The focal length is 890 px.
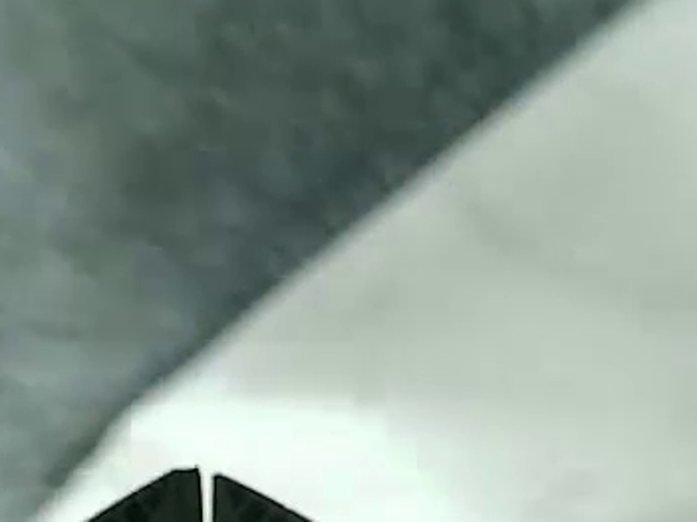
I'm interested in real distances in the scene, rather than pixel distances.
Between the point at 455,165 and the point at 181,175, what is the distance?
4.6 cm

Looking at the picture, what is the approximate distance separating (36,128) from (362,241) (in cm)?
6.2

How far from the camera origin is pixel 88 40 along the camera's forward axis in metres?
0.16

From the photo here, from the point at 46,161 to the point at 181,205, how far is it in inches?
1.04

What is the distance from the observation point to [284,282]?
153mm

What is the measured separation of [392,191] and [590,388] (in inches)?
1.76

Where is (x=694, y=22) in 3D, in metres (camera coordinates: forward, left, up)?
(0.141, -0.050, 0.034)

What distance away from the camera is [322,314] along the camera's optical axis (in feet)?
0.50

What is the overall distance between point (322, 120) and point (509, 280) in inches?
1.58

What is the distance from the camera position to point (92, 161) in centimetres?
15.7

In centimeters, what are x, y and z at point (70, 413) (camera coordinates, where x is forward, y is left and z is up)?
(16.1, 5.2, -2.8)

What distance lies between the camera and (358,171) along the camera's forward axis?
15.0 cm

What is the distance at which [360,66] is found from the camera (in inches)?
5.85

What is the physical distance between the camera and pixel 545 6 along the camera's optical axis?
144 millimetres

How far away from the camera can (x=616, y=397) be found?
146 millimetres

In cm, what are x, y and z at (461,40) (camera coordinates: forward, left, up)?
(14.6, -1.7, 3.4)

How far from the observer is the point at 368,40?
0.487ft
